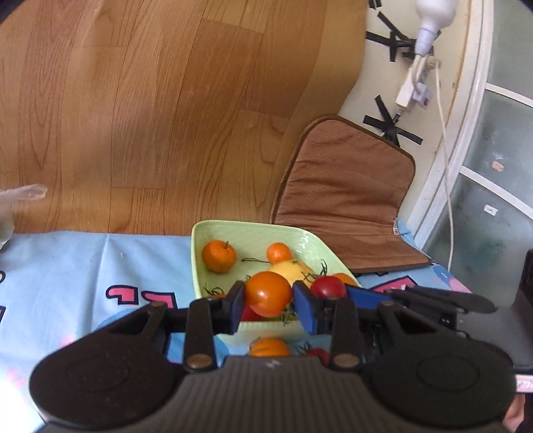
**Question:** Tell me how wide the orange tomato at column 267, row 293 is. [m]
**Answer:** 0.029 m

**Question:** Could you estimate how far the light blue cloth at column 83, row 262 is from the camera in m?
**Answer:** 0.227 m

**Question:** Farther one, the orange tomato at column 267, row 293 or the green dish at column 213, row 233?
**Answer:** The green dish

